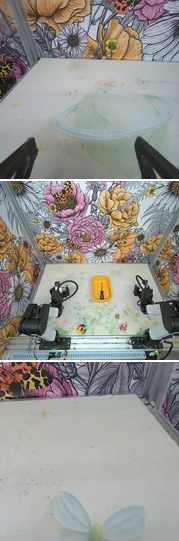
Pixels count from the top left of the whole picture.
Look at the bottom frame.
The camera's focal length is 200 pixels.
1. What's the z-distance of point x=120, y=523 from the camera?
8.6 inches
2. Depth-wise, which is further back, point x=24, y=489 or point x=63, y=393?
Point x=63, y=393
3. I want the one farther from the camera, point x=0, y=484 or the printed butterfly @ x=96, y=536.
Point x=0, y=484
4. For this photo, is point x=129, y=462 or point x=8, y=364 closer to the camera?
Point x=129, y=462
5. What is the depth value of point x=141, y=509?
9.3 inches
